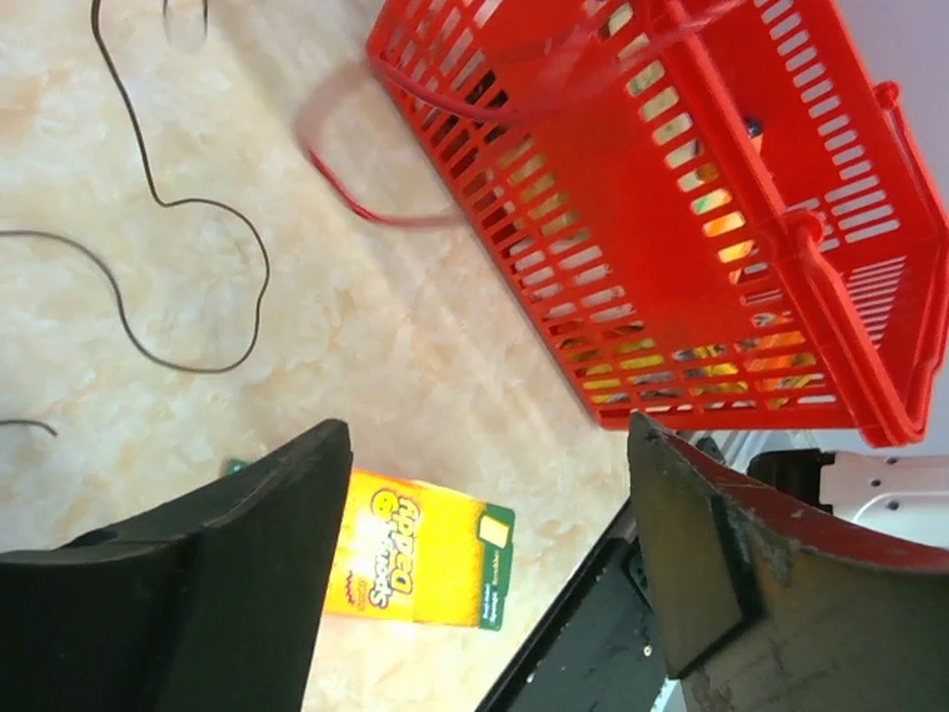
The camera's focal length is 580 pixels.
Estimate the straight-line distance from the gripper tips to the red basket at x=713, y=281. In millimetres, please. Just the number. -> 264
